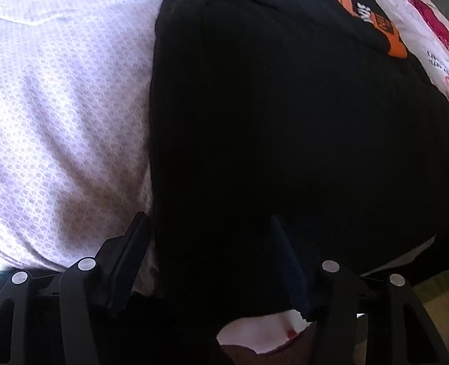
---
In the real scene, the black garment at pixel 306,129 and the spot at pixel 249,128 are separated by 4.3cm, point to point.
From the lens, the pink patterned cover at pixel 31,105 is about 9.5cm away.
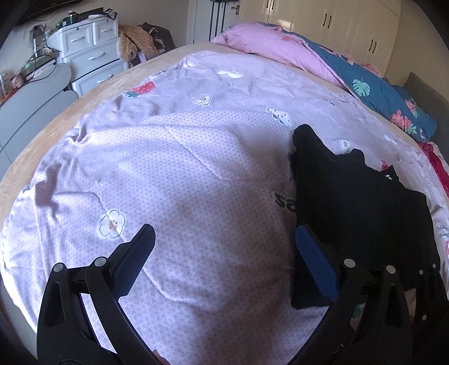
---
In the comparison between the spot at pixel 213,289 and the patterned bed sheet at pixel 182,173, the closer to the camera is the spot at pixel 213,289.
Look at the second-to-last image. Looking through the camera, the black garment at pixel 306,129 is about 14.4cm away.
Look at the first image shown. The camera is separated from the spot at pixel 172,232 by 10.7cm.
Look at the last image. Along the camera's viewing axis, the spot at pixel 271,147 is 23.3cm out.
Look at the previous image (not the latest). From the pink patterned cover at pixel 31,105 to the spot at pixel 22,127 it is 1.4cm.
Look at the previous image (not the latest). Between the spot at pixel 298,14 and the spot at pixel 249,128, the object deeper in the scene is the spot at pixel 298,14.
